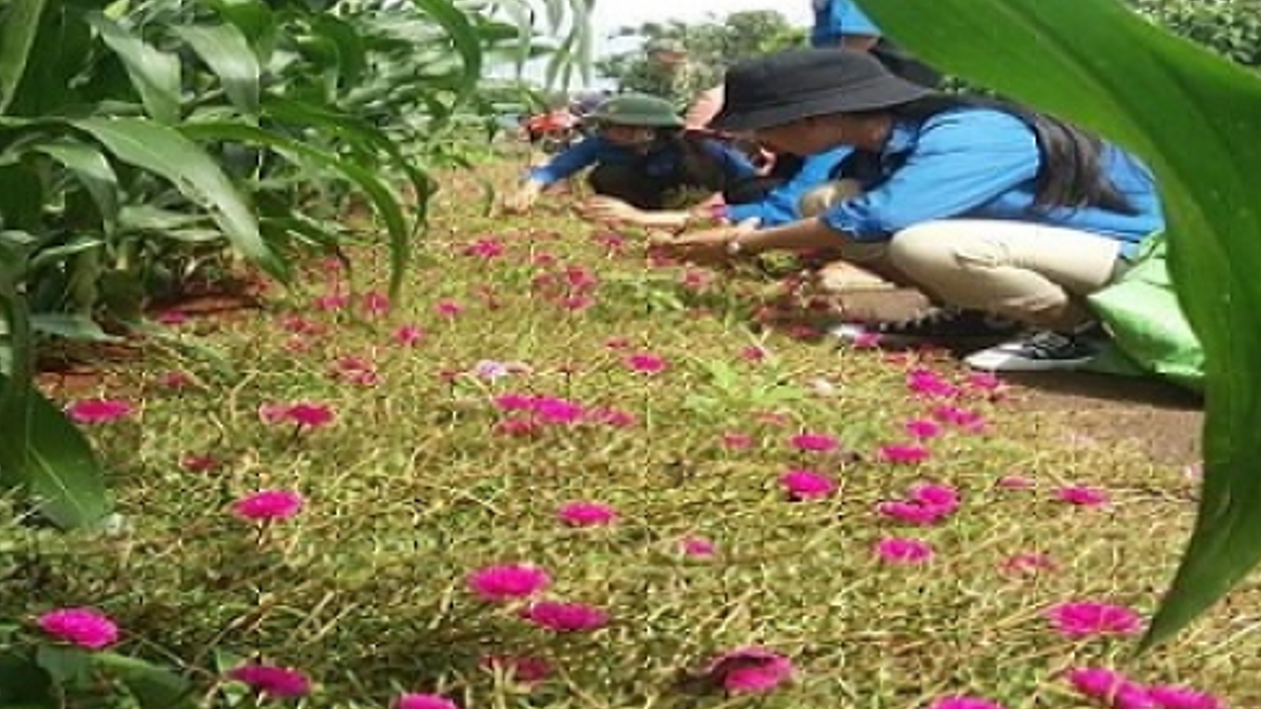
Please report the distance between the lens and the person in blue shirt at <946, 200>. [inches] 144.1 inches
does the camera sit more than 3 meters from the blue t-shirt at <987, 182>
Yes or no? yes
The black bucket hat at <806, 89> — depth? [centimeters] 377.1 centimeters
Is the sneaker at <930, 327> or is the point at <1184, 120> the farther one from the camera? the sneaker at <930, 327>
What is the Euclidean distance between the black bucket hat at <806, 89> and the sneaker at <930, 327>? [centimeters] 39.1 centimeters
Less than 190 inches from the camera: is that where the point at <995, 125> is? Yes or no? yes
